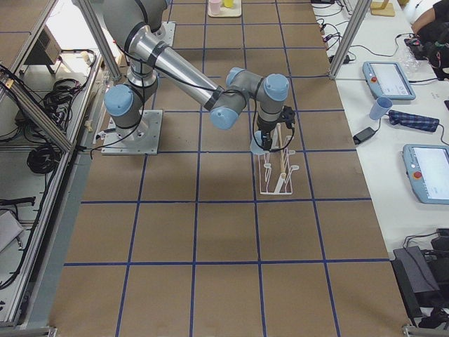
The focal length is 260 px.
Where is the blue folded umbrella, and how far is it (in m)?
(420, 122), 1.303 m
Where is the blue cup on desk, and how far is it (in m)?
(382, 104), 1.312 m
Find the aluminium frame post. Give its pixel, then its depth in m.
(359, 15), 1.102 m
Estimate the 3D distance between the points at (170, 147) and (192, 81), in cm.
52.1
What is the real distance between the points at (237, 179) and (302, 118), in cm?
47.0
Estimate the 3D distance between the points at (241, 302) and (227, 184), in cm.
45.0
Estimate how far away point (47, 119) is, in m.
1.726
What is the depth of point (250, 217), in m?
1.031
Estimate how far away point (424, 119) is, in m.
1.315
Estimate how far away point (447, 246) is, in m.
0.935
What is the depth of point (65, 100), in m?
2.191
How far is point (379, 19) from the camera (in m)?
1.810
